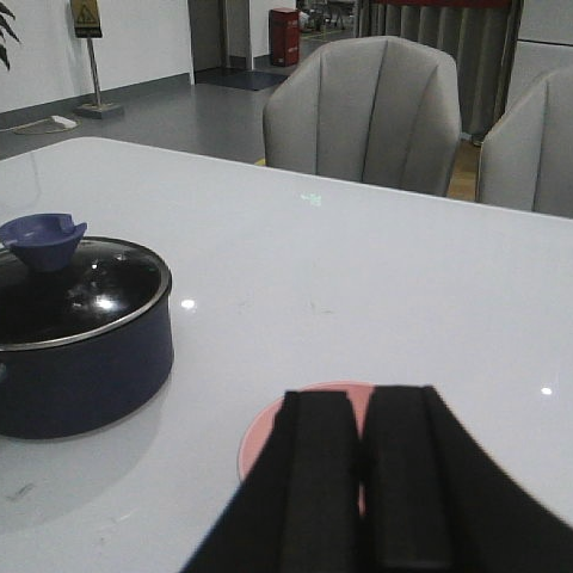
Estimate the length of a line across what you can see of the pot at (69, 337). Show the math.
Real size ≈ 16.3 cm
Edges: (70, 219), (70, 435)
Size in the image = 435 - 219 = 216 px
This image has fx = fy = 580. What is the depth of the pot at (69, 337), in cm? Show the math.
Distance = focal length · real size / size in the image = 580 · 16.3 / 216 = 43.8 cm
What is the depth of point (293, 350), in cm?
55.4
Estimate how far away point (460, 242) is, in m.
0.77
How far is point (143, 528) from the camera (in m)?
0.38
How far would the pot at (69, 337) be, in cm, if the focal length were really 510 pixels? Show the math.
Distance = focal length · real size / size in the image = 510 · 16.3 / 216 = 38.5 cm
